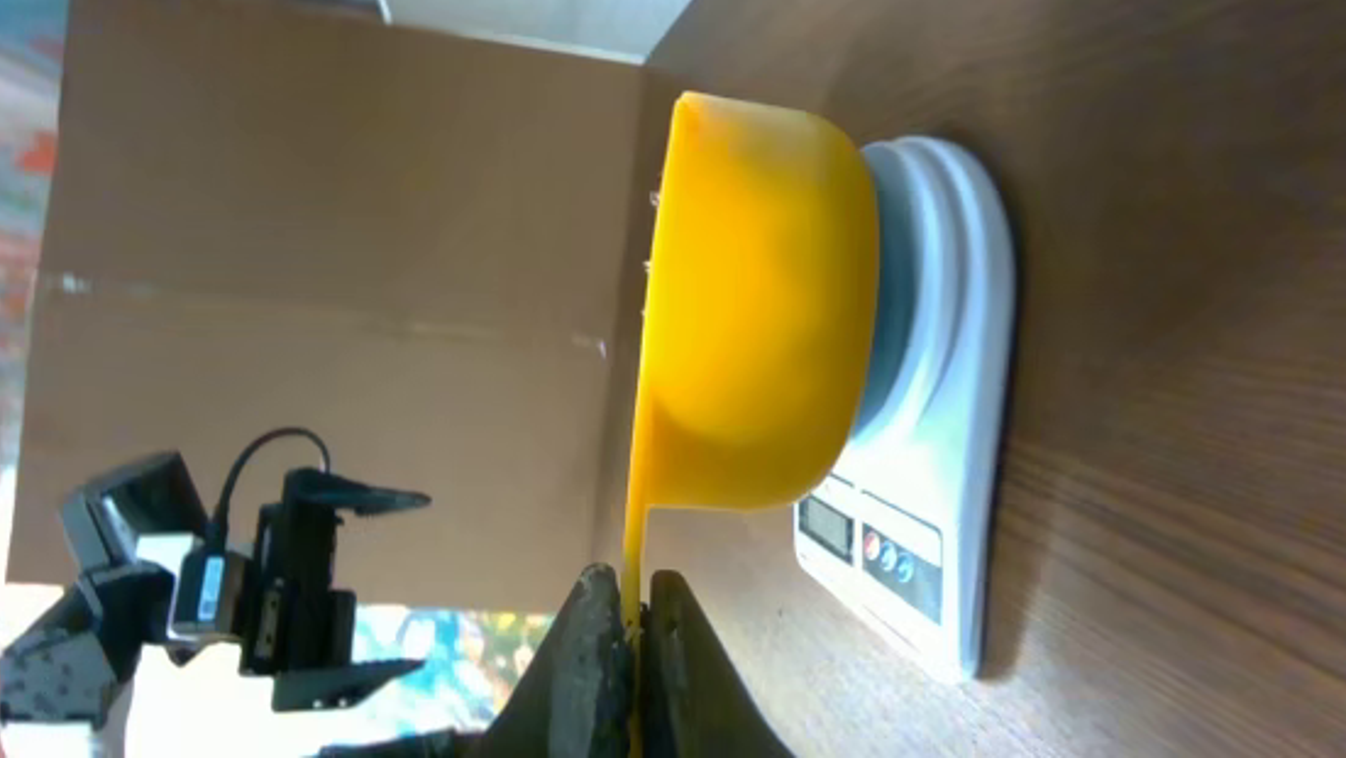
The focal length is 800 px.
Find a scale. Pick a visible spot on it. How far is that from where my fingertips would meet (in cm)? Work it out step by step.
Where the fingertips would meet: pixel (641, 608), depth: about 9.5 cm
Scale: pixel (897, 514), depth: about 33.6 cm
Forward = object depth - fingertip depth = 33.6 - 9.5 = 24.1 cm
Right of the fingertips: about 10.8 cm
Down from the fingertips: about 4.9 cm
Total distance = sqrt(forward^2 + right^2 + down^2) = sqrt(24.1^2 + 10.8^2 + 4.9^2) = 26.9 cm
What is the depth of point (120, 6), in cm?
102.1
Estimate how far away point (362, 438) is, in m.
1.114
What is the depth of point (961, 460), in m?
0.300
